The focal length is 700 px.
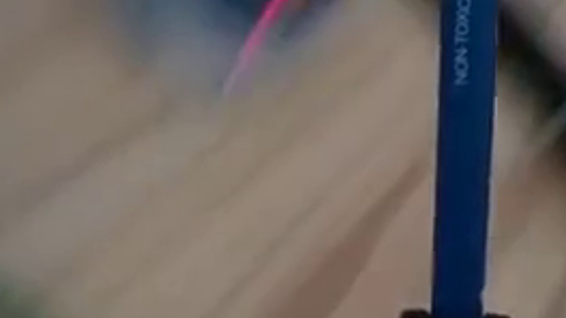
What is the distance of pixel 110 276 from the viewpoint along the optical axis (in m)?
0.343

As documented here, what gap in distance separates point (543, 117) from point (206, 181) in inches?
11.28

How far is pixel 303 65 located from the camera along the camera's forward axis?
1.486ft

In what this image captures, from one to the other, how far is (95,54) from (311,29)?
0.143 metres

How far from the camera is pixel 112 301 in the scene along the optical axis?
0.337 metres

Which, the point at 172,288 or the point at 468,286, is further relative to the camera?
the point at 172,288

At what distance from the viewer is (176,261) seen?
0.359 metres

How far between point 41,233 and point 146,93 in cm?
9.8

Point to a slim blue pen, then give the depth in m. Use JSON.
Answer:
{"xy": [457, 140], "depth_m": 0.092}

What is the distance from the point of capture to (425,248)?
1.388ft

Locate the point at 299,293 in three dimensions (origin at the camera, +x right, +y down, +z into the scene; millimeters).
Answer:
(9, 73, 376)

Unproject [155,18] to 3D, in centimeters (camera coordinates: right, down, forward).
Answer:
(-7.0, -7.8, 42.2)

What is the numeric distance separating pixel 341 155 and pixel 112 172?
0.450 ft

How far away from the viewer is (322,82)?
1.486ft

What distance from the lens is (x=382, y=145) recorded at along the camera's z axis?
17.66 inches

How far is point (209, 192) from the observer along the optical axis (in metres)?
0.384

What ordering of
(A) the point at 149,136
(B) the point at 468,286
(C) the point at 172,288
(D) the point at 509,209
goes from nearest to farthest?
(B) the point at 468,286 → (C) the point at 172,288 → (A) the point at 149,136 → (D) the point at 509,209

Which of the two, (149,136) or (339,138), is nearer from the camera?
(149,136)
